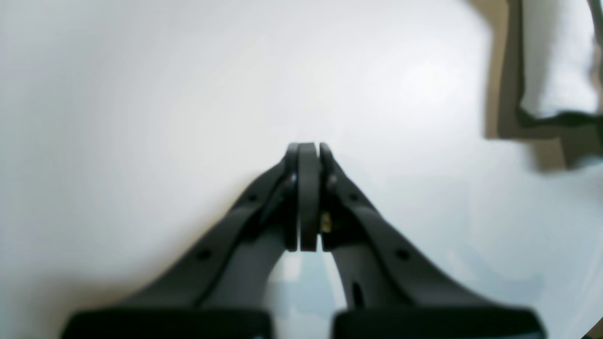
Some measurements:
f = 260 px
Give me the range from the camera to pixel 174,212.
The depth is 0.138 metres.
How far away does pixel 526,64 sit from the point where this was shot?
Looks like 0.130 metres.
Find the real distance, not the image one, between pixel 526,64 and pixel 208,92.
Approximately 0.166 metres.
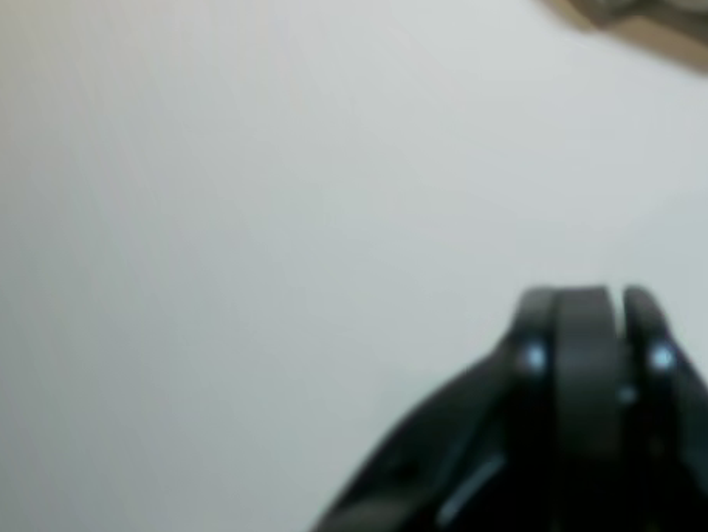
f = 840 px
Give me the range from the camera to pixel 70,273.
The depth is 0.332 metres.
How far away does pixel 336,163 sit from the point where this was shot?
Looks like 0.308 metres.
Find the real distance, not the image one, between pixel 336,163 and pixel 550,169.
Approximately 0.079 metres.
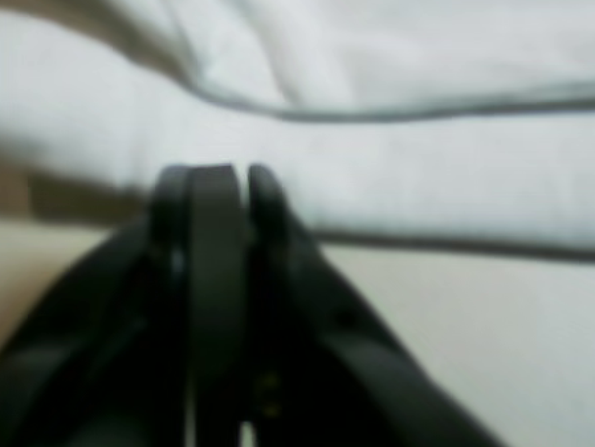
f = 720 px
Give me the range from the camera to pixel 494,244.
The depth is 0.140 metres.
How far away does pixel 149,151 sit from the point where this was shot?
Looks like 0.130 metres.
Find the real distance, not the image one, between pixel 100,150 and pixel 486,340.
Approximately 0.077 metres.
